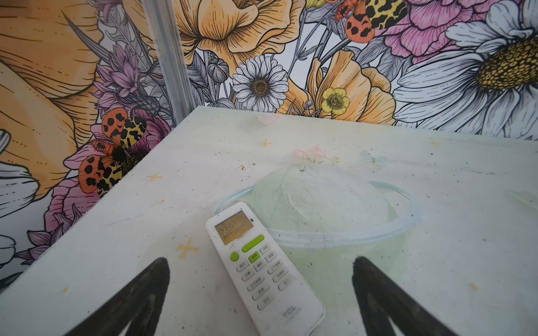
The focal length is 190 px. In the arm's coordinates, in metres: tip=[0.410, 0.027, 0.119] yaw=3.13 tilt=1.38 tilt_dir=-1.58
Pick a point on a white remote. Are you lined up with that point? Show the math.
White remote: pixel (262, 267)
Going straight down, the gripper lands at: (260, 331)
Offset right in the image ≈ 0.001 m
Offset up in the image ≈ 0.046 m
Image right, in the arm's axes = (cos(yaw), sin(yaw)) = (cos(3.13), sin(3.13)) = (-1.000, 0.012)
Image up, in the arm's axes = (-sin(yaw), cos(yaw)) = (-0.012, -1.000)
Move = offset right × image right + offset up × image up = 0.001 × (-1.000, 0.012) + 0.046 × (-0.012, -1.000) = (-0.002, -0.046) m
Target = tip + move = (0.410, 0.027) + (-0.002, -0.046) = (0.408, -0.019) m
Length of the move = √((-0.002)² + (-0.046)²) = 0.046 m
Lined up (within 0.02 m)? 0.046 ≥ 0.02, so no
